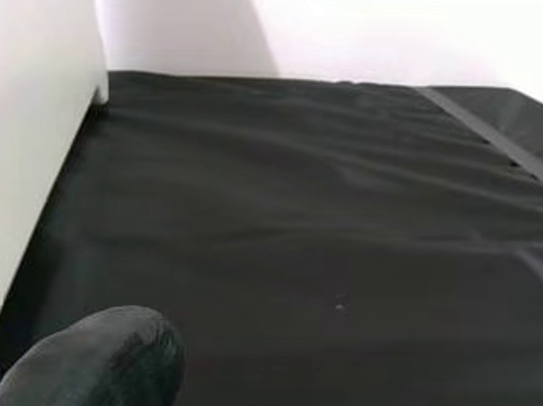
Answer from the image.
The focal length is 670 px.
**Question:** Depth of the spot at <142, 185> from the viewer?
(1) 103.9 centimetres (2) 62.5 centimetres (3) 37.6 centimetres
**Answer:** (3)

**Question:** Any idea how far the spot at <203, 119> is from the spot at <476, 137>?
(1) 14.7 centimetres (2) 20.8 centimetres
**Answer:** (2)

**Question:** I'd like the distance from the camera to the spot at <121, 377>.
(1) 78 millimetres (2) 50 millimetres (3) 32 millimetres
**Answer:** (1)

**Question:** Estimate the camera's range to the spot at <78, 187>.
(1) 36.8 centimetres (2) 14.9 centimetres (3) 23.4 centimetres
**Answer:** (1)

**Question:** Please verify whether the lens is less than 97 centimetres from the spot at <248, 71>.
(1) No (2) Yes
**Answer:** (2)

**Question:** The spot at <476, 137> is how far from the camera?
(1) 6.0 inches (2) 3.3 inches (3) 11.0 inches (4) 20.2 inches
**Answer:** (4)

